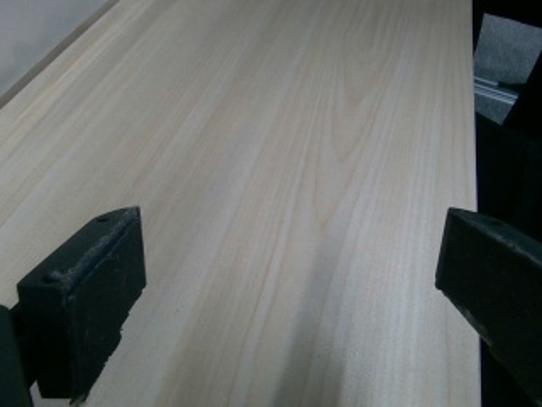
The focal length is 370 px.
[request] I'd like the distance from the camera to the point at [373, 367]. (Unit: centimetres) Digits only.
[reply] 13.2
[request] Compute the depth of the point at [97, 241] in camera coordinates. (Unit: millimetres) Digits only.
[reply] 73
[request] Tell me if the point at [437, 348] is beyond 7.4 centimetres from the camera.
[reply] Yes
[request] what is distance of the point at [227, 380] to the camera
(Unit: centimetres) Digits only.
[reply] 12.4
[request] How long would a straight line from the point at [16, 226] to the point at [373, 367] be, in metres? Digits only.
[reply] 0.147
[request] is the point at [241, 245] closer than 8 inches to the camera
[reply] Yes
